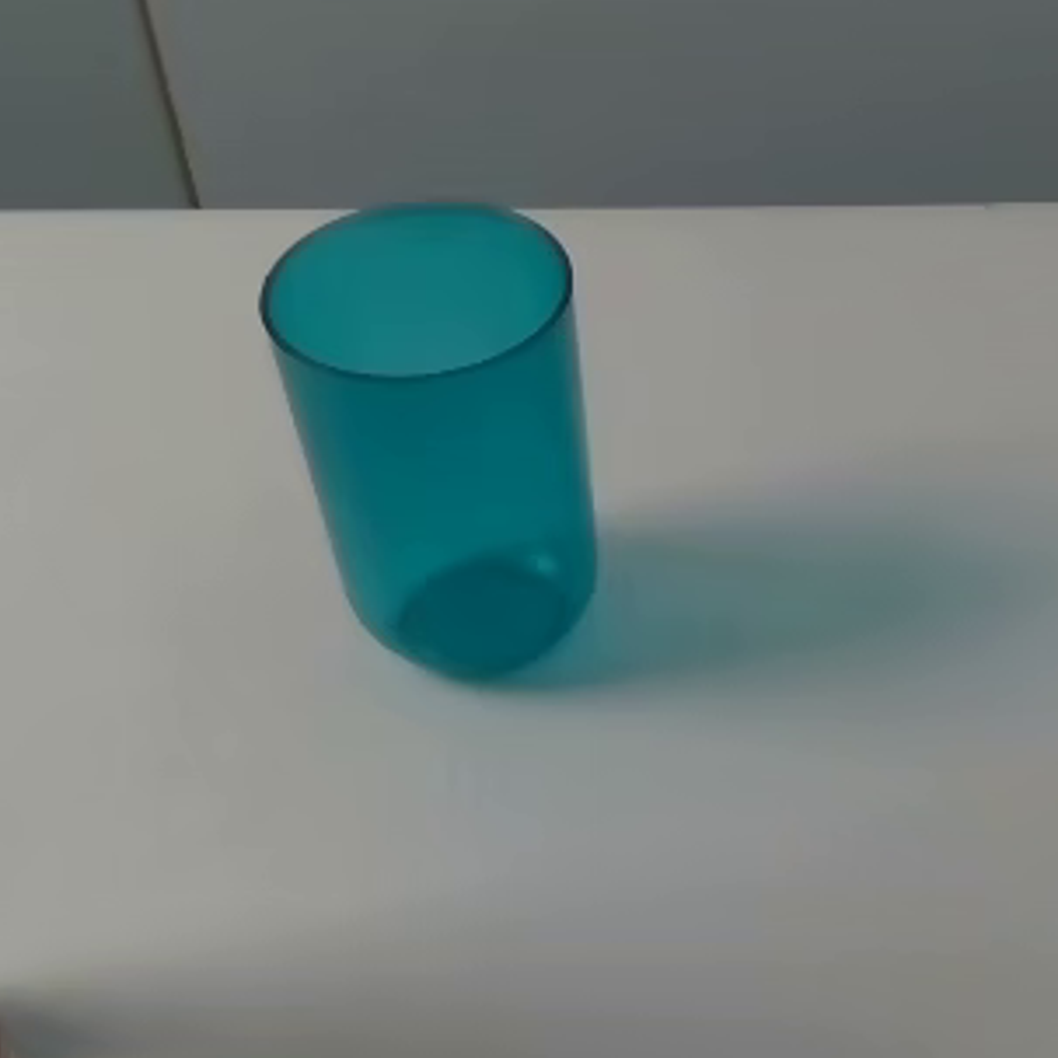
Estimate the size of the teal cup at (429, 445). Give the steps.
Real size ≈ 11.3 cm
Endpoints: (408, 206), (451, 675)
Size in the image = √((451 − 408)² + (675 − 206)²) = 471 px
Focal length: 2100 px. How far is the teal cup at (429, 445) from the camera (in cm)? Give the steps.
Depth = focal length × real size ÷ size in the image = 2100 × 11.3 ÷ 471 = 50.4 cm
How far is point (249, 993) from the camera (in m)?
0.46
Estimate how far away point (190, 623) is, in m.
0.54
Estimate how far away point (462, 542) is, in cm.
49.8
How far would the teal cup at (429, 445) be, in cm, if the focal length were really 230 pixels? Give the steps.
Depth = focal length × real size ÷ size in the image = 230 × 11.3 ÷ 471 = 5.5 cm
